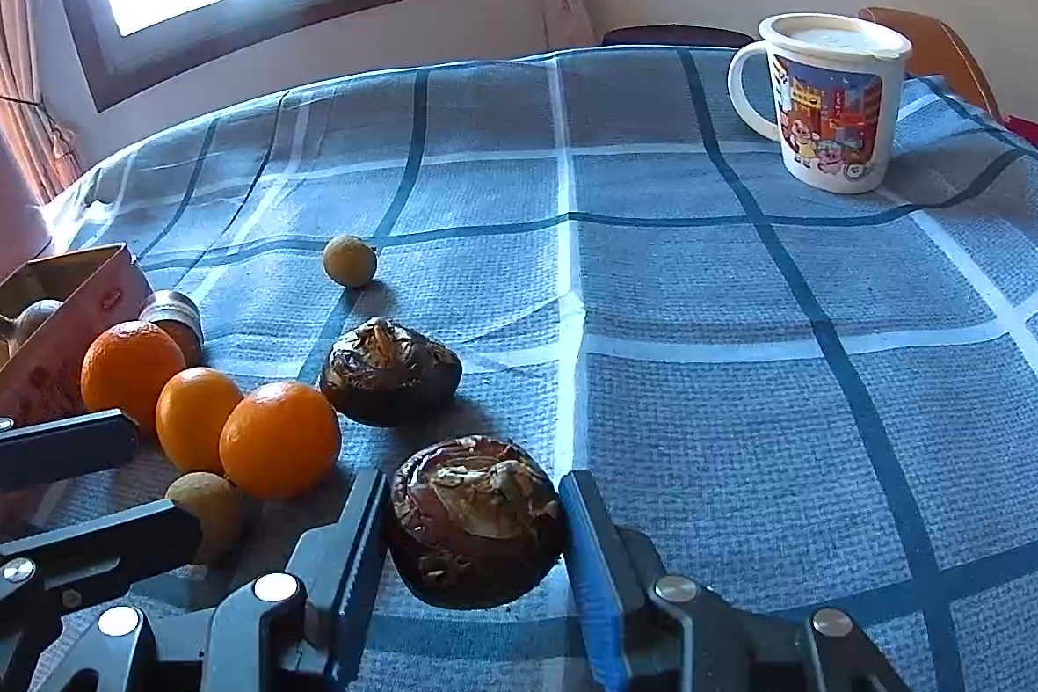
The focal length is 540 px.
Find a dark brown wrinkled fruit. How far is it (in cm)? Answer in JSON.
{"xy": [473, 519], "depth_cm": 10.3}
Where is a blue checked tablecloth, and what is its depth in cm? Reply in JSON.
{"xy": [773, 354], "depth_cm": 17.8}
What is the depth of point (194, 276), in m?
0.31
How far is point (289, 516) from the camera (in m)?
0.16
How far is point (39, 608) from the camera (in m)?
0.08
